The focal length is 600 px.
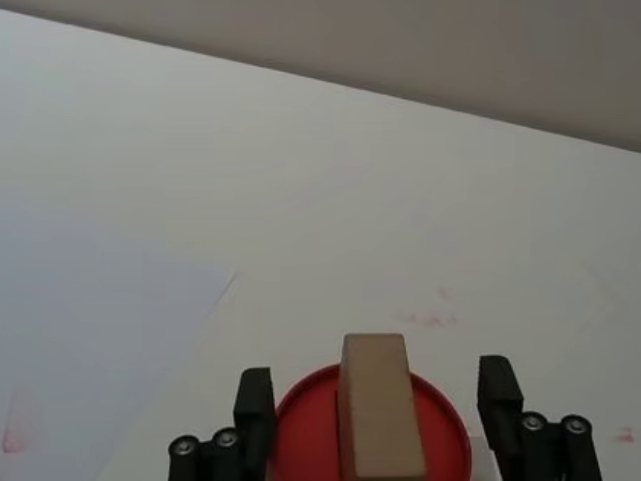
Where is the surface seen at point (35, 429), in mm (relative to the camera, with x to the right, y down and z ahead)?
(-96, 64, 209)

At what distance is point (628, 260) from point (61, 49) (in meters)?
0.372

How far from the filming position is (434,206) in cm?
31.9

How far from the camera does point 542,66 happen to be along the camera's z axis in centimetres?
35.7

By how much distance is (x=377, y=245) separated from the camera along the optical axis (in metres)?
0.297

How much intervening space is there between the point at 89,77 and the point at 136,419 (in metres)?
0.251

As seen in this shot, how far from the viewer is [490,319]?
265 mm

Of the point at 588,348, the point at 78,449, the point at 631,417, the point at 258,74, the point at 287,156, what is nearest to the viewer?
the point at 78,449

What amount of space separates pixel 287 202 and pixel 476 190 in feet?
0.345

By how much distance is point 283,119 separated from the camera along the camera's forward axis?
36.6 cm

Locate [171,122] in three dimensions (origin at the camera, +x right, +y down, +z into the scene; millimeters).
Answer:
(-87, -69, 357)

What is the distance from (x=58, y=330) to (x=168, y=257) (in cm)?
5.8

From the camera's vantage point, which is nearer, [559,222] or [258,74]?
[559,222]

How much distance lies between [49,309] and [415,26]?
261mm

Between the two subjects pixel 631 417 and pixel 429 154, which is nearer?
pixel 631 417

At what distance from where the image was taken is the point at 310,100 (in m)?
0.385

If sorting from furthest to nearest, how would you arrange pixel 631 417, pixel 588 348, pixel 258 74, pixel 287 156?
pixel 258 74 → pixel 287 156 → pixel 588 348 → pixel 631 417

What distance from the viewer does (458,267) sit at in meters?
0.289

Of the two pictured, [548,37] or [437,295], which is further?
[548,37]

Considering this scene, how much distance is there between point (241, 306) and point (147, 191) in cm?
9.2

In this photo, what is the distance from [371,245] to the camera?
0.975 feet

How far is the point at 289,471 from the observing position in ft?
0.611

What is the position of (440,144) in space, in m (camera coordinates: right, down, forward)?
(0.072, -0.058, 0.358)
